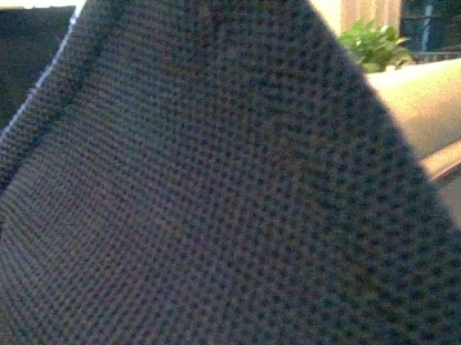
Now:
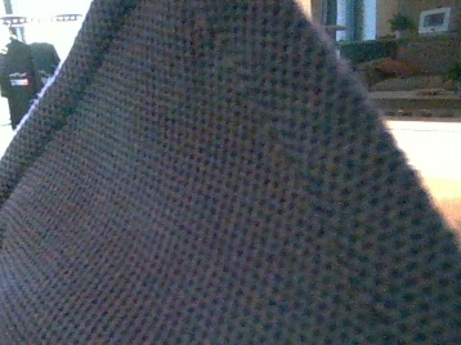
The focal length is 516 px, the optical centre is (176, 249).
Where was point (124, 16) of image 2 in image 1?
moved
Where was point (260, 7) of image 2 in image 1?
moved
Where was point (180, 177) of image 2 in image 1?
moved
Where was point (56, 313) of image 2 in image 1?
moved
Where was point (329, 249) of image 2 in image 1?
moved
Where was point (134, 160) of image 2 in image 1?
moved
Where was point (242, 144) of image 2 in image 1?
moved
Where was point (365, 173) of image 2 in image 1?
moved
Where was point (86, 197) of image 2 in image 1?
moved
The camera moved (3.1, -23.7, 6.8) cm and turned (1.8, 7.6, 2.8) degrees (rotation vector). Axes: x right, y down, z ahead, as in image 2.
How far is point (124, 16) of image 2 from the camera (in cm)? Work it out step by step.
Match in image 1: it moved, so can't triangulate
Depth ≈ 6.2 cm
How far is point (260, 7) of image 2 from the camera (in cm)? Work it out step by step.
Match in image 1: it moved, so can't triangulate
Depth ≈ 5.5 cm
